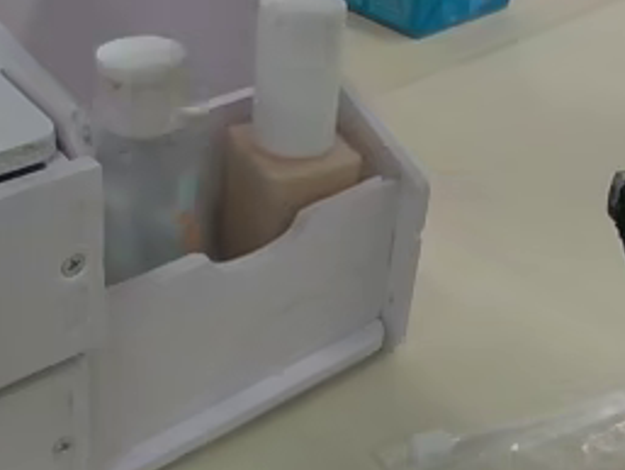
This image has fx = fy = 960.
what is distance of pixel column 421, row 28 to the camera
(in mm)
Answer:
531mm.
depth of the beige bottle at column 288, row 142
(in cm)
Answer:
27.6cm.
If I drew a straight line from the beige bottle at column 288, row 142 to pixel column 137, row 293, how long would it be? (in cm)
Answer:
6.5cm.
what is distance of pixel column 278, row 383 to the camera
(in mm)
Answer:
295mm.
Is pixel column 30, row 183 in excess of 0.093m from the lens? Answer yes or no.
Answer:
Yes.
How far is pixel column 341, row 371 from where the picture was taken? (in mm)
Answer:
320mm.
